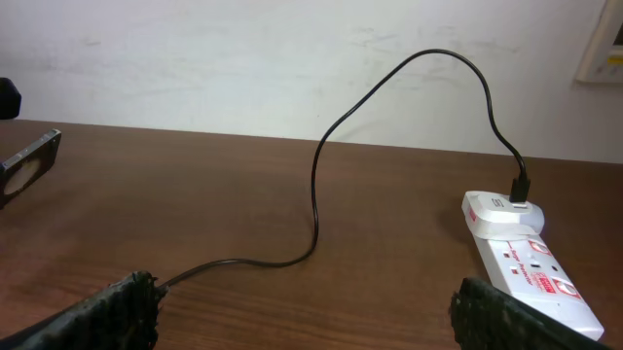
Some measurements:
> Of point (65, 42) and point (525, 17), which lies nearer to the camera?
point (525, 17)
> If you measured from the camera, would point (164, 69) or point (359, 228) be closer?
point (359, 228)
> what is distance between point (359, 228) and point (470, 83)
34.7 centimetres
> Which is nearest the camera out of point (470, 83) and point (180, 218)?
point (180, 218)
> Report the depth value at point (424, 199).
45.4 centimetres
> how far apart point (180, 218) and point (424, 199)
33.7 centimetres
